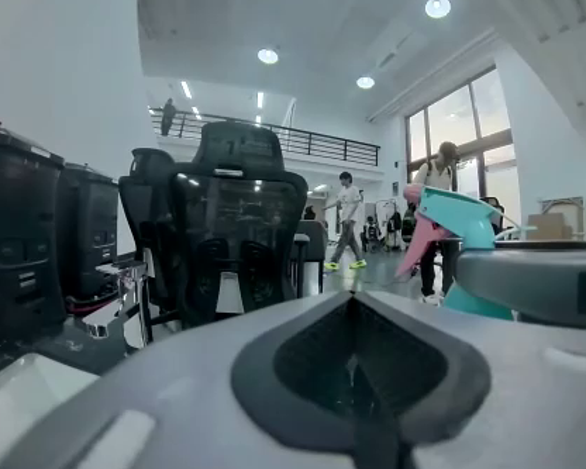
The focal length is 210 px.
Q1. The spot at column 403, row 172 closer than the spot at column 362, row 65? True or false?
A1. False.

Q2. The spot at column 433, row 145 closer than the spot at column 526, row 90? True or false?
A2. False.

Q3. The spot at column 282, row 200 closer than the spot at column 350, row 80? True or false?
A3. True.

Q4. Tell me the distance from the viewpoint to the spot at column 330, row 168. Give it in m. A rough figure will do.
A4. Around 5.7 m.

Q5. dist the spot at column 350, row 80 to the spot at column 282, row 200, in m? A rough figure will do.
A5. Around 6.0 m.

